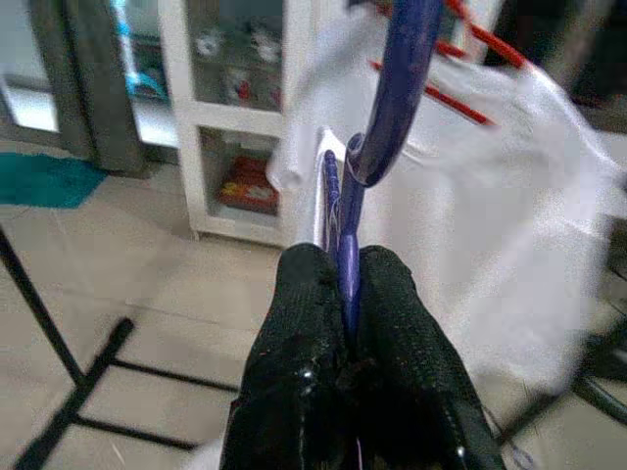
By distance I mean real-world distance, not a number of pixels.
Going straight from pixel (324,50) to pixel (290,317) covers 44.5 centimeters.
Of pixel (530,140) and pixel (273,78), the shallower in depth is pixel (530,140).
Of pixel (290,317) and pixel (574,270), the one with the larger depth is pixel (574,270).
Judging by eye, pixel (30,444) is 77.0 centimeters from the camera.
